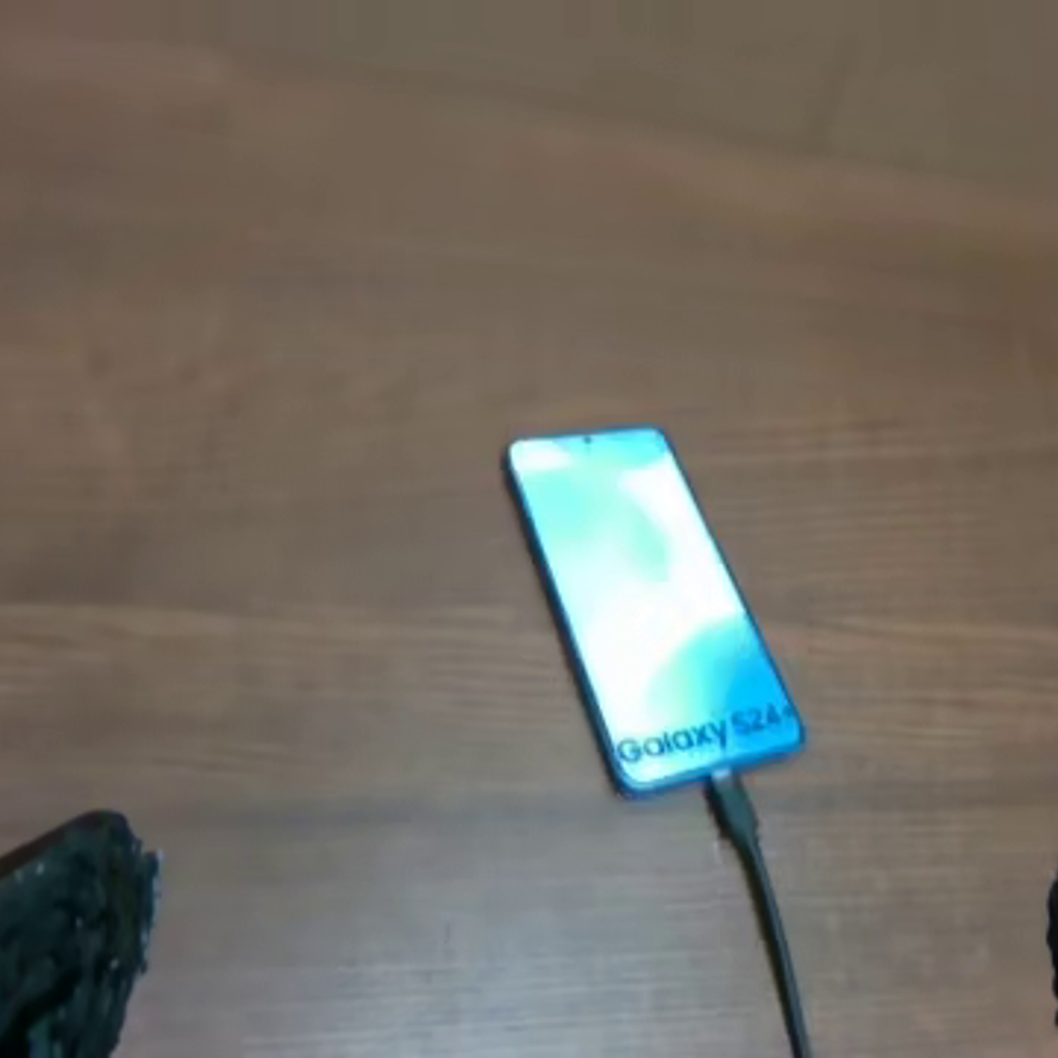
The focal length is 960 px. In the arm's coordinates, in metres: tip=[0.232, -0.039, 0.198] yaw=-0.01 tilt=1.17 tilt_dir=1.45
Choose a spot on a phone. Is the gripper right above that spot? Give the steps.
Phone: pixel (656, 612)
Spot straight below the gripper: below the picture
Offset right in the picture ~ 0.065 m
Offset up in the picture ~ 0.178 m
Picture right, in the arm's axes = (cos(yaw), sin(yaw)) = (cos(-0.01), sin(-0.01)) = (1.000, -0.010)
Picture up, in the arm's axes = (-sin(yaw), cos(yaw)) = (0.010, 1.000)
Move = offset right * picture right + offset up * picture up = 0.065 * (1.000, -0.010) + 0.178 * (0.010, 1.000) = (0.067, 0.177) m
Target = tip + move = (0.232, -0.039) + (0.067, 0.177) = (0.299, 0.138) m
Distance to move = sqrt(0.067**2 + 0.177**2) = 0.189 m
Lined up (within 0.02 m)? 0.189 >= 0.02, so no
